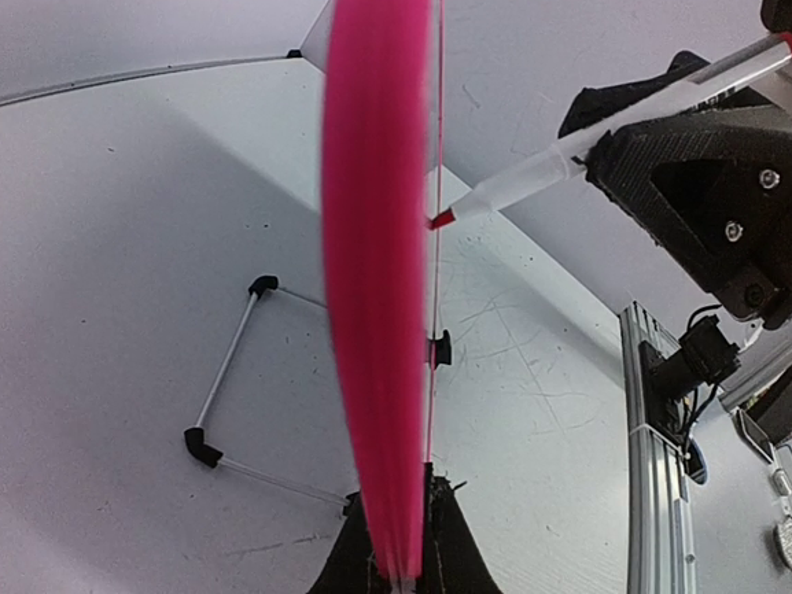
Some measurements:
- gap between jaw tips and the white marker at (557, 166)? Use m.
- 0.086 m
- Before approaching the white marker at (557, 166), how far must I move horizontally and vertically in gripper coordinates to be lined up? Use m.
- 0.037 m right, 0.059 m up
